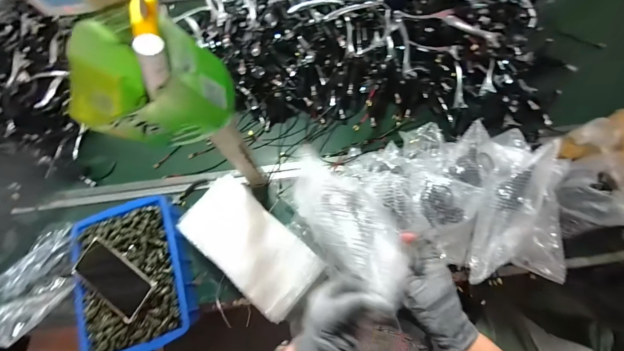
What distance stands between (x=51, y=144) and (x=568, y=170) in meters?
1.231

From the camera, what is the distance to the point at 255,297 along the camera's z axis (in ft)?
1.853

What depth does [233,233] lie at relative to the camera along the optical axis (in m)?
0.603

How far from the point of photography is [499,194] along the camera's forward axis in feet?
1.702

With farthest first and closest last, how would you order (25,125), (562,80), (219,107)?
1. (562,80)
2. (25,125)
3. (219,107)

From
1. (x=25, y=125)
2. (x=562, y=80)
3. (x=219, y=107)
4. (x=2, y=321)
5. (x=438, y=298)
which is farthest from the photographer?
(x=562, y=80)

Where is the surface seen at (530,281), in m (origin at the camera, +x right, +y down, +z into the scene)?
(0.702, 0.341, 0.904)

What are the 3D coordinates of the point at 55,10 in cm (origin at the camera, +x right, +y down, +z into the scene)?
(-21.5, -13.7, 23.5)

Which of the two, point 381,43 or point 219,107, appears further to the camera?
point 381,43

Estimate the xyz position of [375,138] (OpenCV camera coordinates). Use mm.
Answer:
(166, -98, 739)

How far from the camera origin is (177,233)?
2.006ft

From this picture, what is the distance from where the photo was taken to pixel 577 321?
0.858m

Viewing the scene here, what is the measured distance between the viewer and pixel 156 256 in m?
0.579

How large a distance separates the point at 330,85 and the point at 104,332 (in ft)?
2.347

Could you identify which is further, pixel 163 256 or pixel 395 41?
pixel 395 41

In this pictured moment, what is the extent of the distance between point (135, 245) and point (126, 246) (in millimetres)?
17

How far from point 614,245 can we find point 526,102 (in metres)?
0.384

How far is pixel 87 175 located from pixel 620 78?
1.563 m

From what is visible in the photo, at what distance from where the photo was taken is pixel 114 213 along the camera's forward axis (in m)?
0.634

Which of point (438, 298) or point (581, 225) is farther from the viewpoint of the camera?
point (581, 225)

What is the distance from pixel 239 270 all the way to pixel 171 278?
13.6 cm

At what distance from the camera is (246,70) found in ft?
2.301

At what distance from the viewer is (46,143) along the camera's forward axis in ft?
2.379
